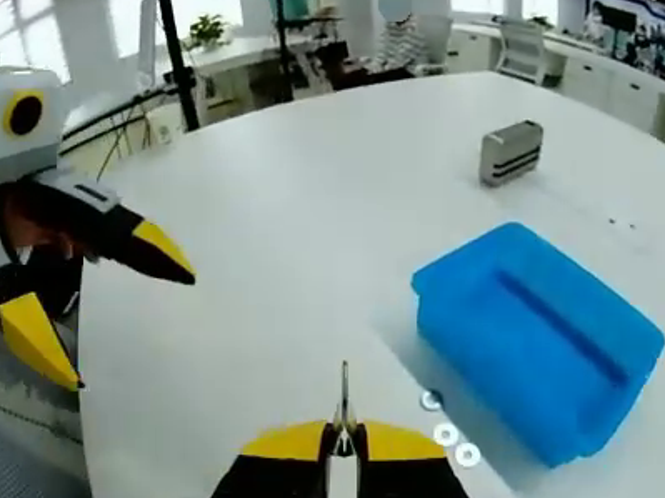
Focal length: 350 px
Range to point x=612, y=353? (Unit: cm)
19.4 centimeters
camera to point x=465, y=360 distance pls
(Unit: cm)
20.6 centimeters
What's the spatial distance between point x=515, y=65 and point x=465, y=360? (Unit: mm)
2898 millimeters
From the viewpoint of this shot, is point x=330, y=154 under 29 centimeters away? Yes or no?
no
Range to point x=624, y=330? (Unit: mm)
183 millimeters
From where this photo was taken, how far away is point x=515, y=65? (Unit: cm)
225.2 centimeters
